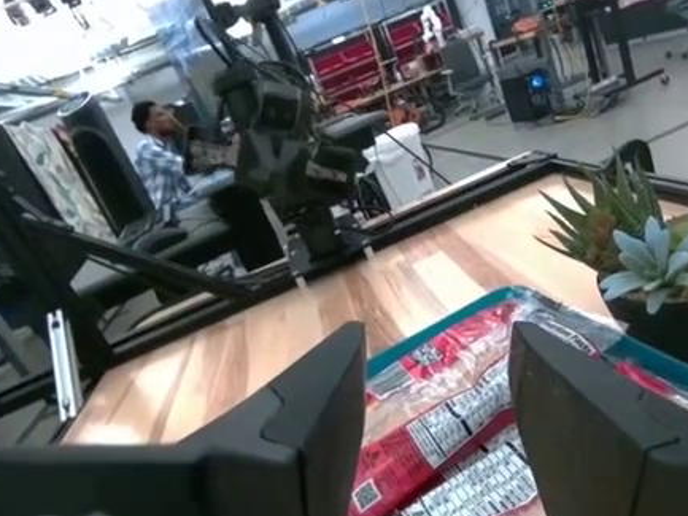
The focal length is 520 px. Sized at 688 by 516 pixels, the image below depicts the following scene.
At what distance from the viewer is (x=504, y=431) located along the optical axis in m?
0.280

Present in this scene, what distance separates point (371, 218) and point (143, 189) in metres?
1.315

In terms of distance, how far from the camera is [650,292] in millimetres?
294

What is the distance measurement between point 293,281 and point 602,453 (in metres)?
0.771

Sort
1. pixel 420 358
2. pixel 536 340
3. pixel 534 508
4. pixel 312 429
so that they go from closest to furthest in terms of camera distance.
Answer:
pixel 312 429 → pixel 536 340 → pixel 534 508 → pixel 420 358

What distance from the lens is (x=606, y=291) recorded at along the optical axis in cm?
32.2

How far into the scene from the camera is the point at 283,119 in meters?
0.615

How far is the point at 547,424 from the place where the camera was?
8.1 centimetres

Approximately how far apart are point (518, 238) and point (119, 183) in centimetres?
163.5

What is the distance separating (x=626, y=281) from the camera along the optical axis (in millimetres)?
309

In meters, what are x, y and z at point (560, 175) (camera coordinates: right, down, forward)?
(0.347, -0.133, 0.797)

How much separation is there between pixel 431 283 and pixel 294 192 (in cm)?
19.9

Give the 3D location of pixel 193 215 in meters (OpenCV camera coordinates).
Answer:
(-0.337, -0.097, 1.189)

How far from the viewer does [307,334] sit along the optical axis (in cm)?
63.2

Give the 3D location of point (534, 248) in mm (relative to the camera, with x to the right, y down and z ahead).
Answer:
(229, -11, 597)

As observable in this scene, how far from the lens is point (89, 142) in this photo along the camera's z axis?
1.839 meters

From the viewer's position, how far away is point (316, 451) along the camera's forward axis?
64 millimetres

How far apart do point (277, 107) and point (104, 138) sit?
1464 mm

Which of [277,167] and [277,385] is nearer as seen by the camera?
[277,385]

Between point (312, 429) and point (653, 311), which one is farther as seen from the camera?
point (653, 311)

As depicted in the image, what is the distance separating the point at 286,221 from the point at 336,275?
111 mm

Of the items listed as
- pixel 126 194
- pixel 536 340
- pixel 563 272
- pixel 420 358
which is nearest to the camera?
pixel 536 340

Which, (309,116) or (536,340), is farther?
(309,116)
